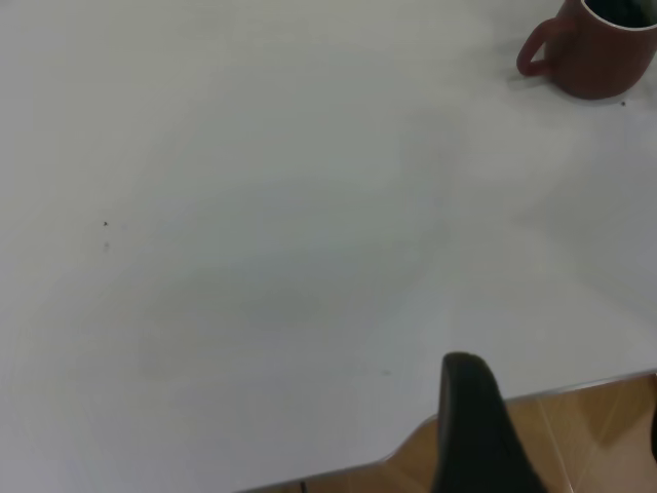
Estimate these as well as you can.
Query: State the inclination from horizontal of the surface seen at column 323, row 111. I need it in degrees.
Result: 0 degrees
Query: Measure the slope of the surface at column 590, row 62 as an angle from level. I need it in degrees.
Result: 89 degrees
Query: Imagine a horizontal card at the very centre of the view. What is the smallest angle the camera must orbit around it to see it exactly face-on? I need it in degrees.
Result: 27 degrees
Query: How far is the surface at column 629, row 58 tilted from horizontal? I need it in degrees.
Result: 89 degrees
